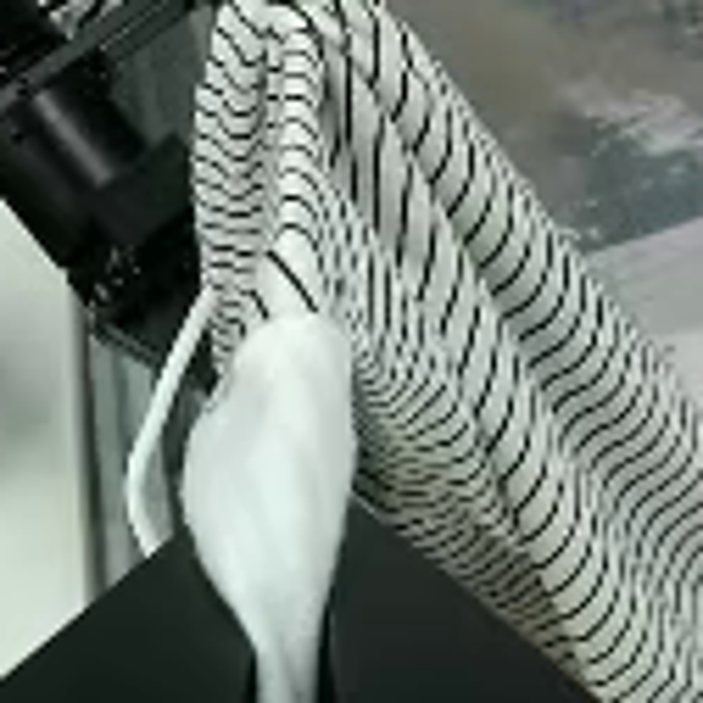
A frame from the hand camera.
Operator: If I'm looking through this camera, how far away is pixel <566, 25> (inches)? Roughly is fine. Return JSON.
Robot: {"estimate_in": 33}
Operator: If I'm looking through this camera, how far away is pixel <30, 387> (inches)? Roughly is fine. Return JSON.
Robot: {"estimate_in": 30}
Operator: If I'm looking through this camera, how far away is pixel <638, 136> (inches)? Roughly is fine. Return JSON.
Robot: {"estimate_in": 29}
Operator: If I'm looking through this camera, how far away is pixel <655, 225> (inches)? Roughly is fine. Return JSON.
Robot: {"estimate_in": 26}
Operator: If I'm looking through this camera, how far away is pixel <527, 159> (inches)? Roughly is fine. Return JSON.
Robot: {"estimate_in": 29}
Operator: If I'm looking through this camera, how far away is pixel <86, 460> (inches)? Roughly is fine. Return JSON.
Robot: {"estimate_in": 27}
